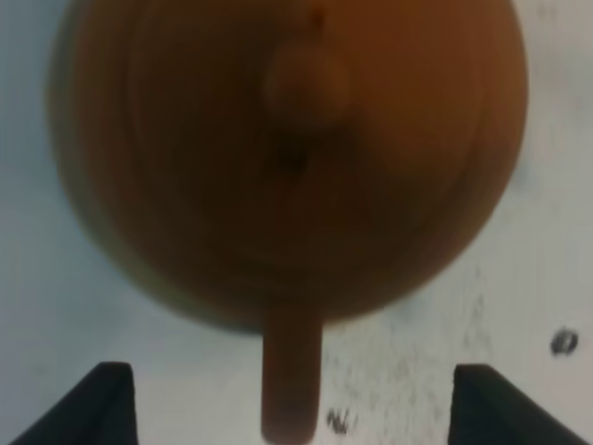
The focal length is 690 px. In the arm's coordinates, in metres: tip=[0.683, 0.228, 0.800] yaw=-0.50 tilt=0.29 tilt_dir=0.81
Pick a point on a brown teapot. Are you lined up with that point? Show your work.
Brown teapot: at (286, 126)
Spot straight below the gripper: (295, 373)
Offset right in the image ≈ -0.003 m
Offset up in the image ≈ 0.046 m
Image right, in the arm's axes = (cos(yaw), sin(yaw)) = (cos(-0.50), sin(-0.50)) = (0.878, -0.479)
Image up, in the arm's axes = (-sin(yaw), cos(yaw)) = (0.479, 0.878)
Move = offset right * image right + offset up * image up = -0.003 * (0.878, -0.479) + 0.046 * (0.479, 0.878) = (0.019, 0.042) m
Target = tip + move = (0.683, 0.228) + (0.019, 0.042) = (0.702, 0.270) m
Length of the move = sqrt(0.019^2 + 0.042^2) = 0.046 m
Lined up (within 0.02 m)? 0.046 >= 0.02, so no
